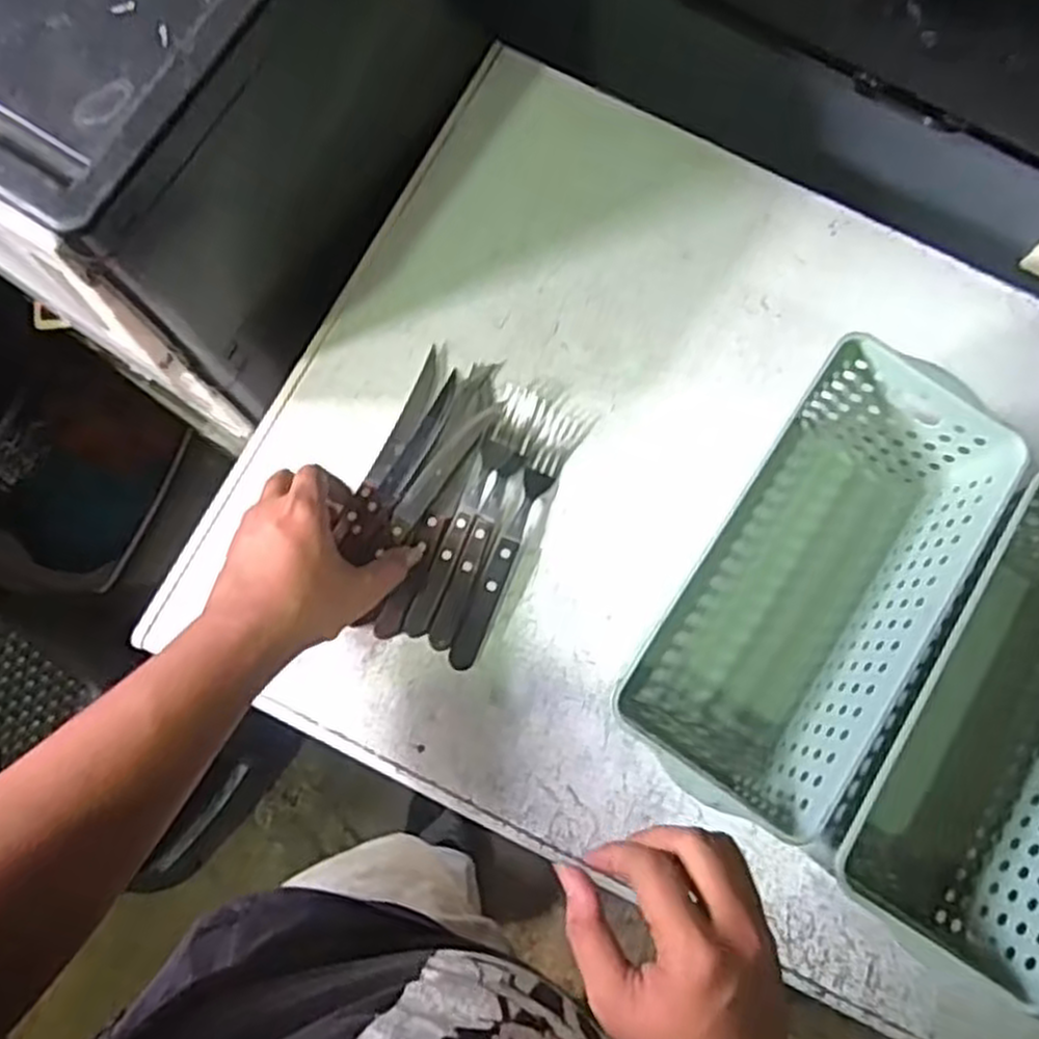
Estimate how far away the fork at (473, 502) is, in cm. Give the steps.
Endpoints: (513, 386), (409, 637)
Real size ≈ 19.1 cm
Apparent size = sqrt((513 - 409)^2 + (637 - 386)^2) = 272 px
Focal length ≈ 830 px
Depth = focal length * real size / apparent size = 830 * 19.1 / 272 = 58.3 cm
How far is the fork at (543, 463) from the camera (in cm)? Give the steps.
Endpoints: (571, 413), (448, 661)
Real size ≈ 19.4 cm
Apparent size = sqrt((571 - 448)^2 + (661 - 413)^2) = 277 px
Depth = focal length * real size / apparent size = 830 * 19.4 / 277 = 58.1 cm
